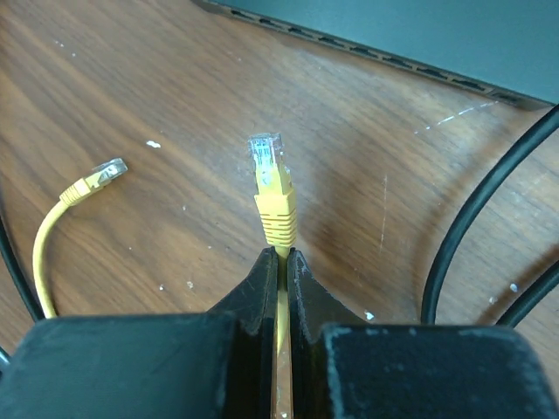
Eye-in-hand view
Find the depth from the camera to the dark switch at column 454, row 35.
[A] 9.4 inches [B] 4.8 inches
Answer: B
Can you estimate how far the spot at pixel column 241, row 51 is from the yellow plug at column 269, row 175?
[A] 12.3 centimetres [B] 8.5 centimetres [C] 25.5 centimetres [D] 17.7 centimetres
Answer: B
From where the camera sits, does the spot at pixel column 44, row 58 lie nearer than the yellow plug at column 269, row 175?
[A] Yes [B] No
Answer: B
